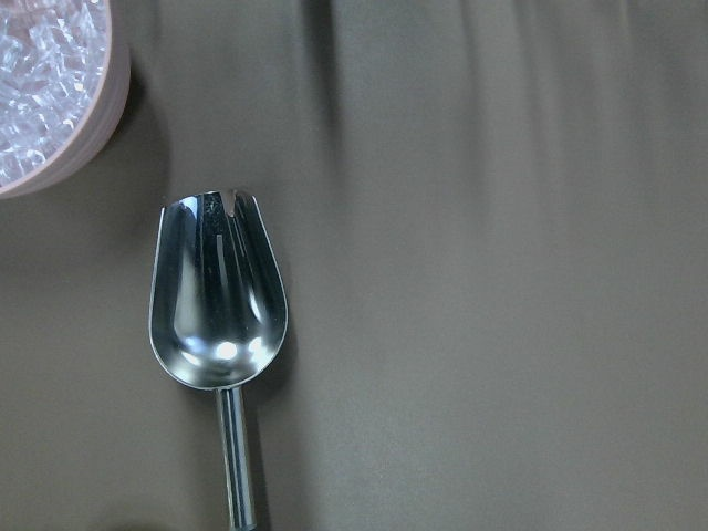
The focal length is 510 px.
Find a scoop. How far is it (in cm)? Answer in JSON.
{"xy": [217, 303], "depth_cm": 37.3}
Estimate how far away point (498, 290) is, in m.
0.396
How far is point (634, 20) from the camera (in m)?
0.398
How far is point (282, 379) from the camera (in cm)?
39.7
